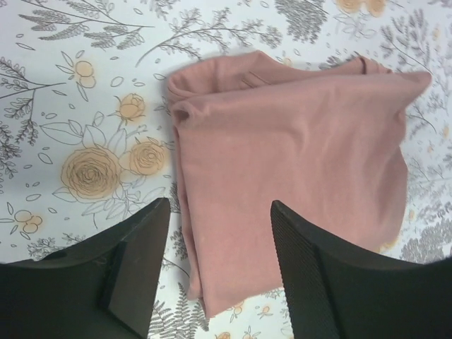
Straight-line range from the fingertips to the pink fabric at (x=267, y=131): 10 centimeters.
